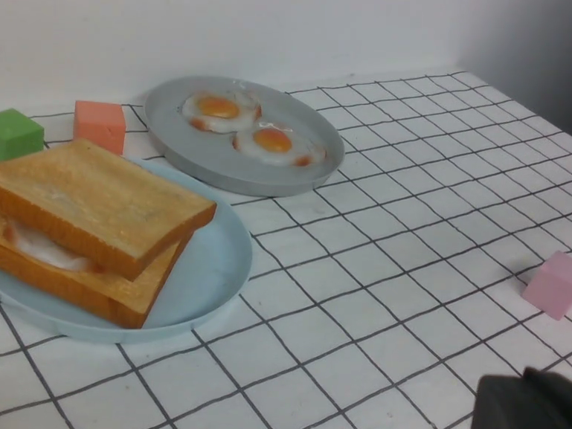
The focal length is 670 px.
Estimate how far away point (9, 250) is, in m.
0.406
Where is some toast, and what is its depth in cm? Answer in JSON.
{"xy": [117, 299], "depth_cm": 40.5}
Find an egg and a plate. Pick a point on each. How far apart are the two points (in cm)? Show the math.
Egg: at (216, 111), depth ≈ 64.9 cm
Plate: at (200, 152), depth ≈ 61.1 cm
Offset in the image plane ≈ 4.7 cm
Depth offset = 64.9 − 61.1 = 3.8 cm
Distance = √(offset in the image plane² + depth offset²) = √(4.7² + 3.8²) = 6.0 cm
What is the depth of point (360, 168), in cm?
69.9
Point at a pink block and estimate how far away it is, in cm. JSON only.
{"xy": [554, 290], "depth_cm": 55.2}
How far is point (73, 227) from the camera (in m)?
0.398
